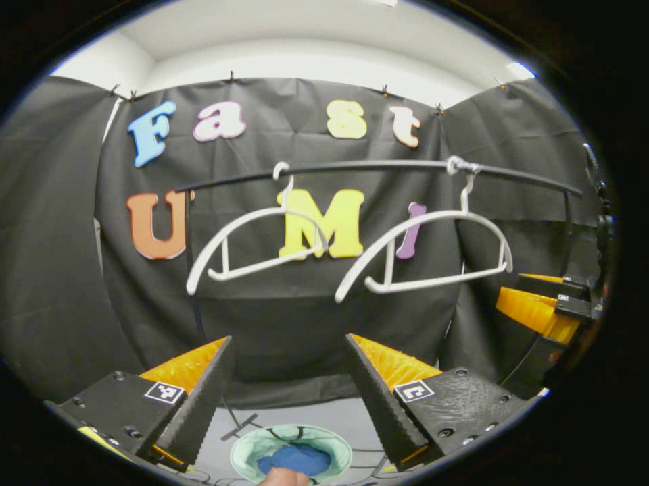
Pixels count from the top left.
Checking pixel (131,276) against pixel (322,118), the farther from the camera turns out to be pixel (322,118).
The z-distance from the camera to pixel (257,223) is 728 mm.
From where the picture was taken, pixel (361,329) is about 856 mm away.
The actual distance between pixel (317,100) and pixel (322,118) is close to 107 mm.
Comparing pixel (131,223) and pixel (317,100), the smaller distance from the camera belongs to pixel (131,223).
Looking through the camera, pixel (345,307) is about 823 mm away.
